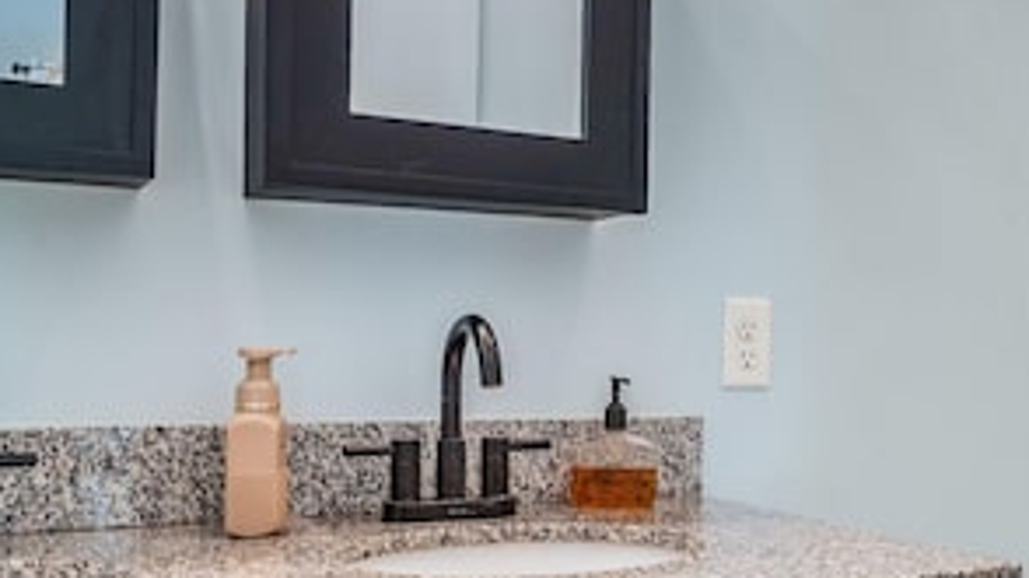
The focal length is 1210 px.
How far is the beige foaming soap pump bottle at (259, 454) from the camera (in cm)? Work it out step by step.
Opposite edges: (256, 346), (256, 538)
Real size ~ 20.2 cm
Size in the image = 538 - 346 = 192 px
Depth = focal length * real size / size in the image = 1210 * 20.2 / 192 = 127.3 cm
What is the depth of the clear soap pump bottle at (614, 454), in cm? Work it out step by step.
Opposite edges: (620, 375), (612, 516)
Real size ~ 17.6 cm
Size in the image = sqrt((620 - 612)**2 + (516 - 375)**2) = 141 px
Depth = focal length * real size / size in the image = 1210 * 17.6 / 141 = 151.0 cm
